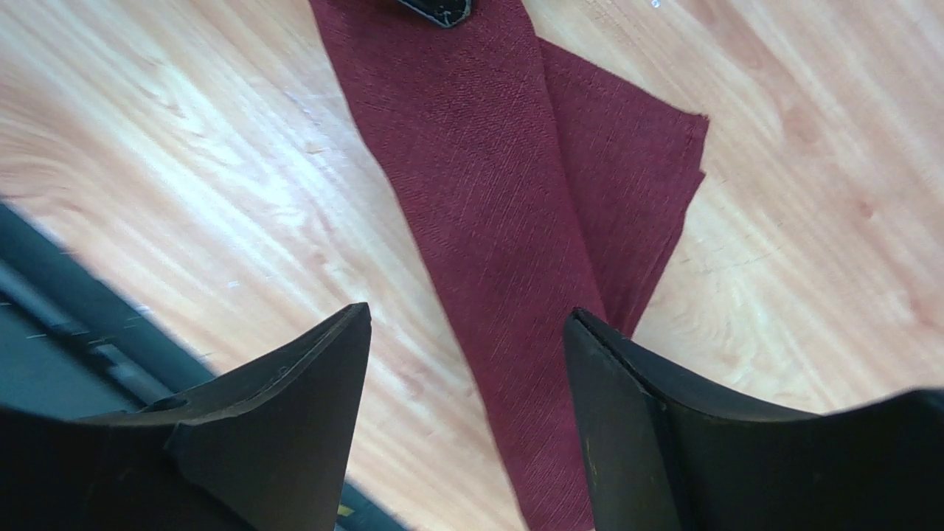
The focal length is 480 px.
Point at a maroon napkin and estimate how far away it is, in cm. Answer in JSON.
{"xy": [539, 159], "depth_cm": 18.9}
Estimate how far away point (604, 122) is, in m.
0.20
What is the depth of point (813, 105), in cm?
20.4
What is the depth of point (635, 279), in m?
0.21
